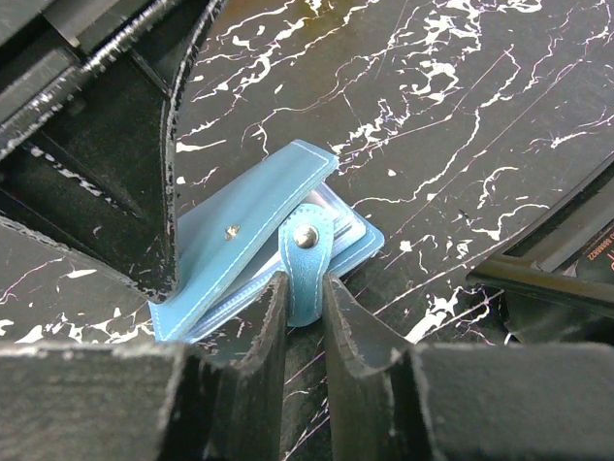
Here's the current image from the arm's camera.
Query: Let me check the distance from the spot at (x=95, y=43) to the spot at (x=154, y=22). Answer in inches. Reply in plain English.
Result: Taking depth into account, the spot at (x=95, y=43) and the spot at (x=154, y=22) are 0.7 inches apart.
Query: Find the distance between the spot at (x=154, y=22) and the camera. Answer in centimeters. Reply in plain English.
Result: Along the camera's viewing axis, the spot at (x=154, y=22) is 10.6 centimeters out.
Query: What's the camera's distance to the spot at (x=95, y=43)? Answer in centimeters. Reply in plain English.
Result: The spot at (x=95, y=43) appears at a camera distance of 10.2 centimeters.
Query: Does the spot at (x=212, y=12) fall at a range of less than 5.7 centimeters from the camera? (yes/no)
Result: No
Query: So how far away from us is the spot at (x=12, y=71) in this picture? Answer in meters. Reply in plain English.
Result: In this image, the depth of the spot at (x=12, y=71) is roughly 0.096 meters.
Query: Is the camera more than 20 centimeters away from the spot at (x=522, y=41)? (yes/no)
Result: Yes
